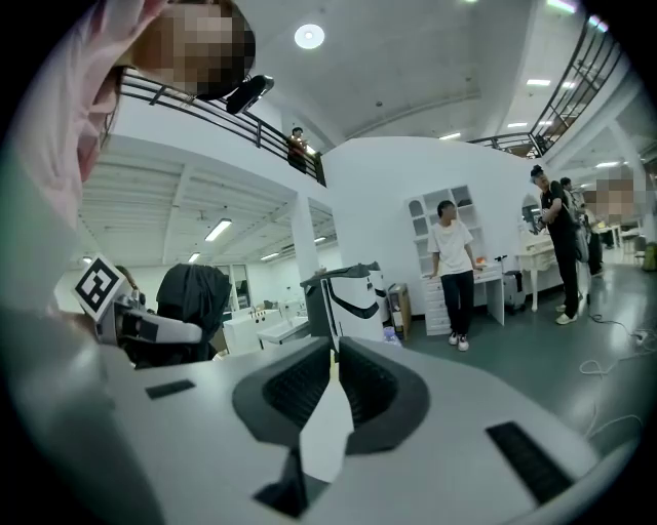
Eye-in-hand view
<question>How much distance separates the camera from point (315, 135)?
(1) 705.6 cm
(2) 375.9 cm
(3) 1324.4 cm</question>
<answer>(2)</answer>
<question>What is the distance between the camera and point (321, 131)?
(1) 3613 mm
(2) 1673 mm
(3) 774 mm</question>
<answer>(1)</answer>
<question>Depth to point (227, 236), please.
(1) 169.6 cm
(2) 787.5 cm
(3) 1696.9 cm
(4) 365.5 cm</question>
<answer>(4)</answer>
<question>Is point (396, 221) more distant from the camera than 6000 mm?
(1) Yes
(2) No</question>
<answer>(2)</answer>
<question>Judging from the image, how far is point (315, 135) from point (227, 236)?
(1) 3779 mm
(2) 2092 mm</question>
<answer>(1)</answer>
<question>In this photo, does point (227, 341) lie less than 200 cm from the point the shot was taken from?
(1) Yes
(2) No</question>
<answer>(2)</answer>
